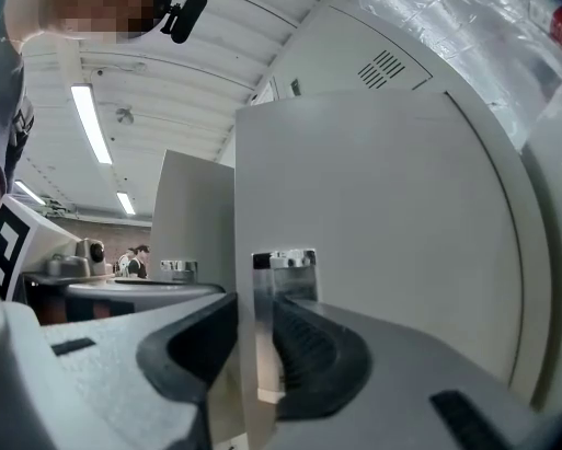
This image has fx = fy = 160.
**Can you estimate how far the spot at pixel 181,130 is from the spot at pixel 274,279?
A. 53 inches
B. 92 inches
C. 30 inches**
B

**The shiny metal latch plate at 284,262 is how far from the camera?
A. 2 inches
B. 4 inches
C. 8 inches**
B

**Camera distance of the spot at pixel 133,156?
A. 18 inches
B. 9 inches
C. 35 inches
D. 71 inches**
D

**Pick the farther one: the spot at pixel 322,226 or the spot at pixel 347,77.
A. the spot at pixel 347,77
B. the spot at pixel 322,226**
A

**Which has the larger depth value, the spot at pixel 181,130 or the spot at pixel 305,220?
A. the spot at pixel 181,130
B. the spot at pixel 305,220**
A

